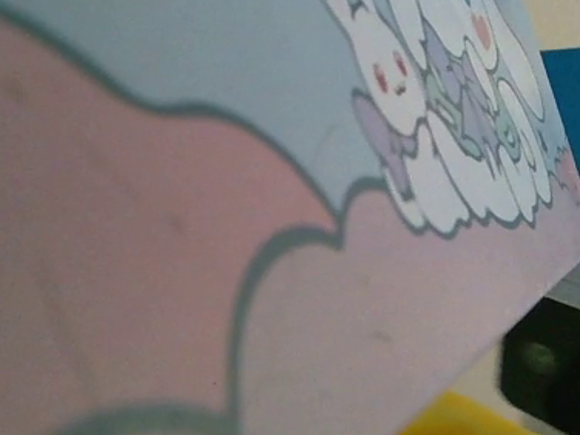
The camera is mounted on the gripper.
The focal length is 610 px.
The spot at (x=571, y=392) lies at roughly 0.164 meters from the camera.
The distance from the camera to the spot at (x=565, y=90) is 0.612 meters.
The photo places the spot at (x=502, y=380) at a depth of 0.177 meters.
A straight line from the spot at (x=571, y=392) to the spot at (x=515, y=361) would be 0.016 meters long.
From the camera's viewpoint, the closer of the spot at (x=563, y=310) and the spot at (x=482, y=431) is the spot at (x=482, y=431).
